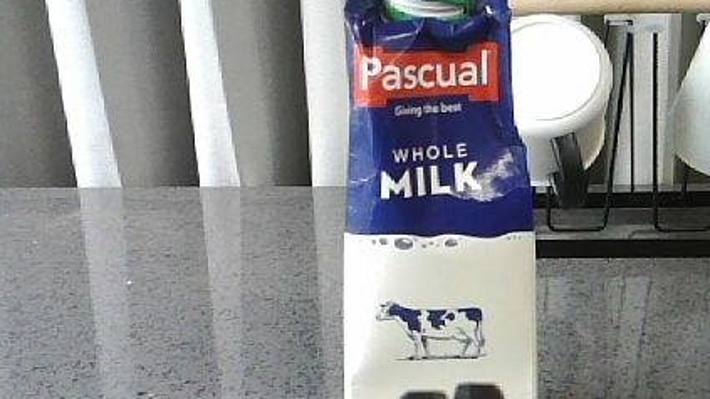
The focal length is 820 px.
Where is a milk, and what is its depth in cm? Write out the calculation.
Pixel: (438, 203)
Edges: (346, 219), (532, 219)
Size in the image = 532 - 346 = 186 px
Actual size ~ 6.4 cm
Distance = focal length * actual size / size in the image = 820 * 6.4 / 186 = 28.2 cm
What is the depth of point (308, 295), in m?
0.516
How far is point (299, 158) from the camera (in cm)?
79.2
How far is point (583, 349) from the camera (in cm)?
44.0
